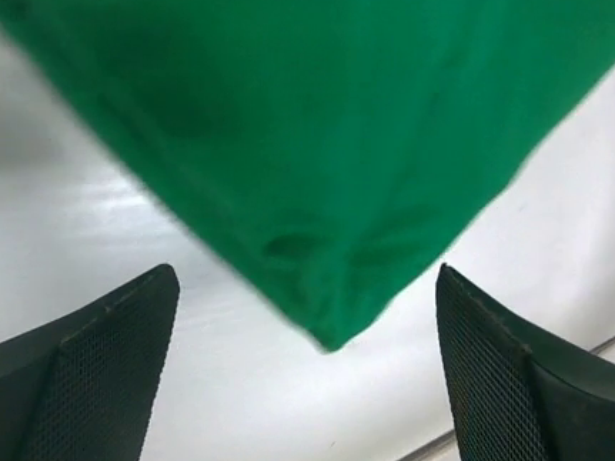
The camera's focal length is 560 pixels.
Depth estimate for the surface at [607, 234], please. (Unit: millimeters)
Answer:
The surface at [607, 234] lies at roughly 476 mm from the camera.
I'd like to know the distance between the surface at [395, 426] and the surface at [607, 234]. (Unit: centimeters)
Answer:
The surface at [395, 426] and the surface at [607, 234] sit about 25.6 cm from each other.
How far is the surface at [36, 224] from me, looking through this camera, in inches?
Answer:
The range from the camera to the surface at [36, 224] is 6.7 in.
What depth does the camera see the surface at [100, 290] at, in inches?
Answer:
From the lens, the surface at [100, 290] is about 7.6 in away.
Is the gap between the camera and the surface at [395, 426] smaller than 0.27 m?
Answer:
nope
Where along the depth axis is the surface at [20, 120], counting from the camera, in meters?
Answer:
The camera is separated from the surface at [20, 120] by 0.154 m.
